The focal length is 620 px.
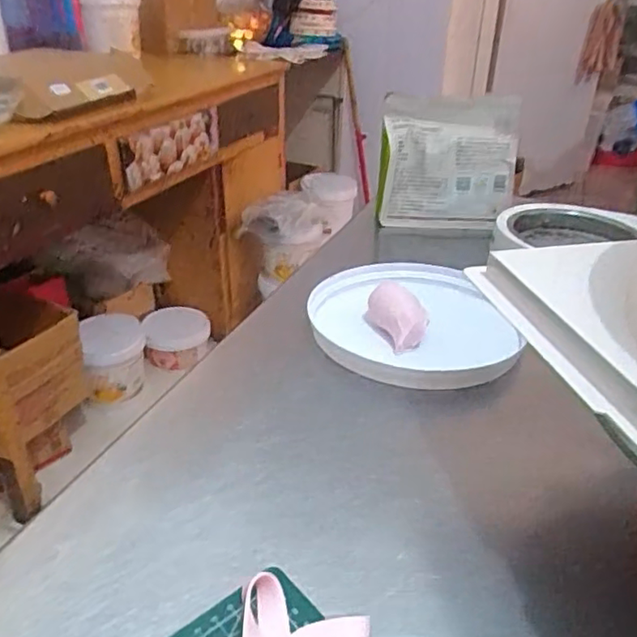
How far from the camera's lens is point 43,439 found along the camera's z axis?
143.6 cm

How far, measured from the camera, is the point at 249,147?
1.758m

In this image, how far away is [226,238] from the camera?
73.41 inches

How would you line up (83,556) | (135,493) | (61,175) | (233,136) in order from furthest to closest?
(233,136), (61,175), (135,493), (83,556)

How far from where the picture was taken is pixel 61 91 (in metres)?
1.171

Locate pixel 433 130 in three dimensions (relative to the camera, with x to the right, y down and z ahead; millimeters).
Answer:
(151, -247, 812)

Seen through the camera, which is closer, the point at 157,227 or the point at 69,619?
the point at 69,619

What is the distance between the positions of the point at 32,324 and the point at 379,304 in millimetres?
1018

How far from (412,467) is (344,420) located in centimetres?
7.3

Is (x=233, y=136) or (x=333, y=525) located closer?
(x=333, y=525)

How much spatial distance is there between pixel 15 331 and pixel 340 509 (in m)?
1.104

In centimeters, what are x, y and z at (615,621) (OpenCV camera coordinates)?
(16.8, 17.1, 34.7)

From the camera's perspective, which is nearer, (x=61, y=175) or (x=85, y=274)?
(x=61, y=175)

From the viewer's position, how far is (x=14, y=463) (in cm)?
127.3

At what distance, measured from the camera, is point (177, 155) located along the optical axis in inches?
57.70

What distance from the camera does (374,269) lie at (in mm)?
675

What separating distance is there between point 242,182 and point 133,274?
42.8cm

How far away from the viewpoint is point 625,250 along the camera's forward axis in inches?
15.53

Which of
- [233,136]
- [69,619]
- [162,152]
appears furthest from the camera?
[233,136]

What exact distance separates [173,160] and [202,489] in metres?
1.197

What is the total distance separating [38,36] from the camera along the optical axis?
4.743ft

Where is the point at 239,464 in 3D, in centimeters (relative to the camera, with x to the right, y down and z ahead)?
(-5.6, 10.3, 43.8)

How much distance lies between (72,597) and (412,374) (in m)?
0.293
